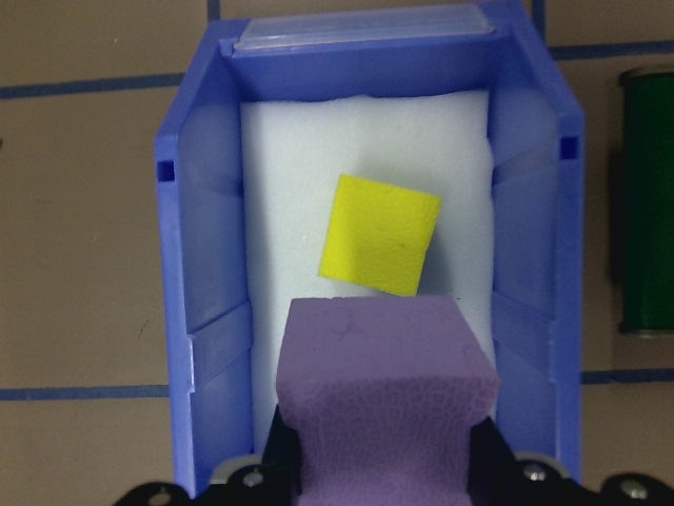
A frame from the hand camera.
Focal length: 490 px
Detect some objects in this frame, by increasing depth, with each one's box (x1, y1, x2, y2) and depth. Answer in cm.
1. blue plastic bin: [156, 0, 583, 494]; 25.0 cm
2. yellow foam cube: [319, 175, 441, 295]; 27.7 cm
3. green can: [620, 65, 674, 335]; 28.6 cm
4. white foam sheet: [242, 91, 494, 451]; 33.8 cm

